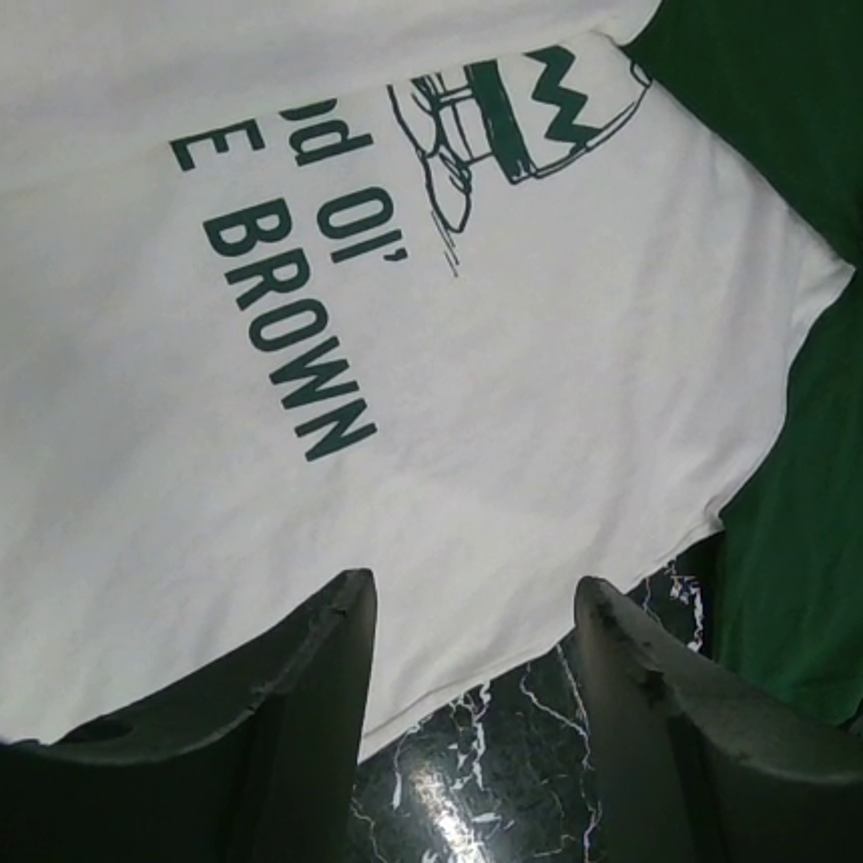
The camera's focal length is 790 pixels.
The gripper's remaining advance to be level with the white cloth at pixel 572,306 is 7.8 inches.
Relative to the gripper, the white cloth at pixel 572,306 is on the right.
